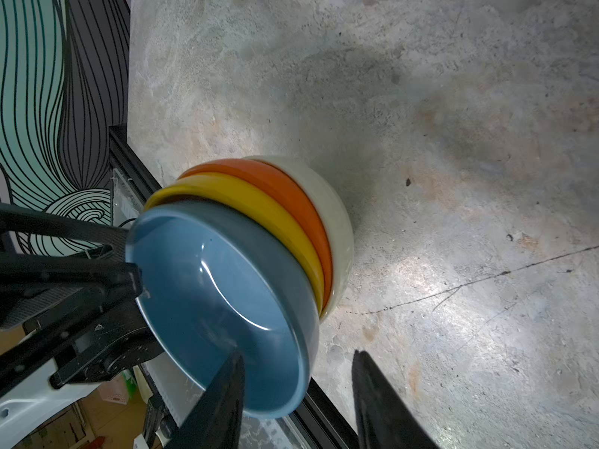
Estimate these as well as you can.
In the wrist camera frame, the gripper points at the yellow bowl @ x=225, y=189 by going up.
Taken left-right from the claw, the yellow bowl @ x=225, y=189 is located 30 mm to the left.
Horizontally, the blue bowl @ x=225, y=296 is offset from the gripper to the left.
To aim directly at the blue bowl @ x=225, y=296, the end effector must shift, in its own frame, down.
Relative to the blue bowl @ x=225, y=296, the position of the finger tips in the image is lower.
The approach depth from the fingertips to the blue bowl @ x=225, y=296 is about 71 mm.
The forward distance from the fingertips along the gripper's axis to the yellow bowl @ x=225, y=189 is 47 mm.
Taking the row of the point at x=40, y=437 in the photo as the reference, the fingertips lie above it.
